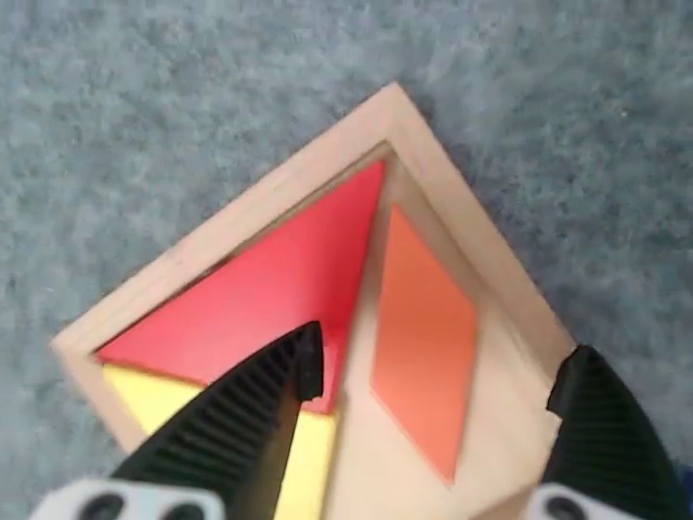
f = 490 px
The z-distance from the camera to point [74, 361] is 15 centimetres.
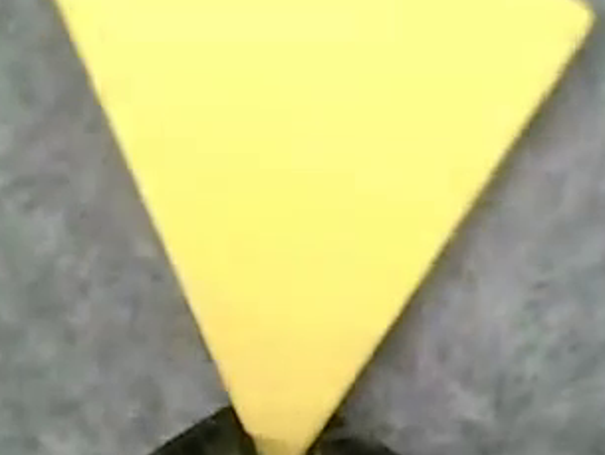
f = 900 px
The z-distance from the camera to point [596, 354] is 11 centimetres.
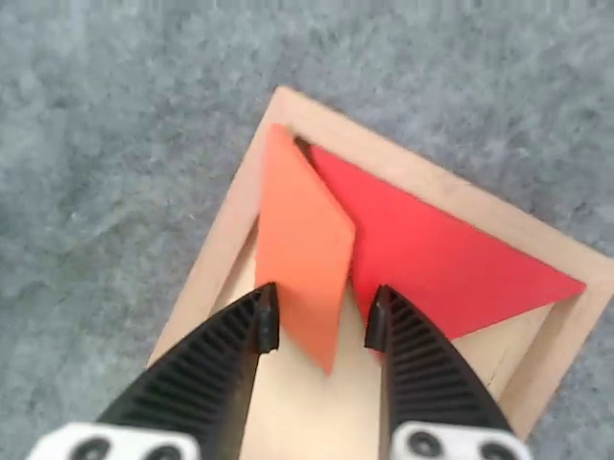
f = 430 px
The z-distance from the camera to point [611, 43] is 13 centimetres.
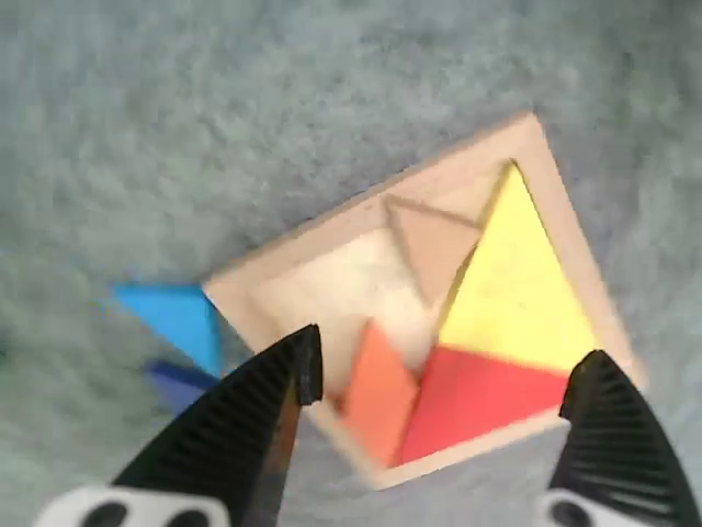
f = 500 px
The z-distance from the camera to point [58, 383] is 22 centimetres.
